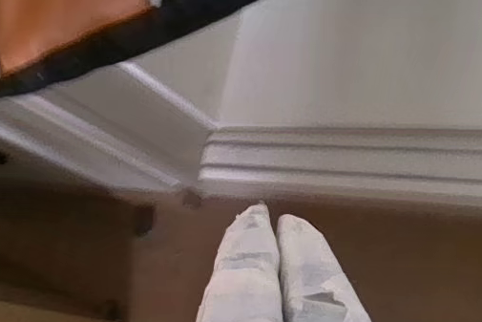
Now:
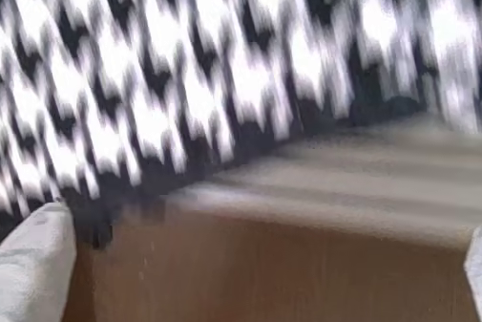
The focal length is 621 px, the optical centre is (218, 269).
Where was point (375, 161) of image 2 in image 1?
[379, 143]
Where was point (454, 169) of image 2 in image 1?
[439, 147]
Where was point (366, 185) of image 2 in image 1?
[371, 162]
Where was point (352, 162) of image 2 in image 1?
[361, 145]
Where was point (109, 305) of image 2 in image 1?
[143, 283]
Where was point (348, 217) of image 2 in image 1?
[356, 185]
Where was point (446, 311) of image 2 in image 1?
[431, 269]
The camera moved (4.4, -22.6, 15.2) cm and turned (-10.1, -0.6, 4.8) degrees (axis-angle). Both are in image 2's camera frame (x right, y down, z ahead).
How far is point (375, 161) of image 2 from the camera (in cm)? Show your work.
Same point in image 1: (379, 143)
Lens distortion: small
With the camera's turn undone = (379, 143) rotated by (10.1, 0.6, -4.8) degrees = (379, 9)
Parallax in y = 9 − 161 = -152 px
Pixels from centre = 9 − 269 = -260 px
Depth = (focal length × move down − pixels from centre × move ahead) ÷ parallax = (621 × (-22.6) − (-260) × 15.2) ÷ (-152) = (-14034.6 − (-3952)) ÷ (-152) = -10082.6 ÷ (-152) = 66.3 cm
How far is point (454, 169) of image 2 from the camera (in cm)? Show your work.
Same point in image 1: (439, 147)
Lens distortion: small
With the camera's turn undone = (439, 147) rotated by (10.1, 0.6, -4.8) degrees = (442, 7)
Parallax in y = 7 − 169 = -162 px
Pixels from centre = 7 − 269 = -262 px
Depth = (focal length × move down − pixels from centre × move ahead) ÷ parallax = (621 × (-22.6) − (-262) × 15.2) ÷ (-162) = (-14034.6 − (-3982.4)) ÷ (-162) = -10052.2 ÷ (-162) = 62.1 cm
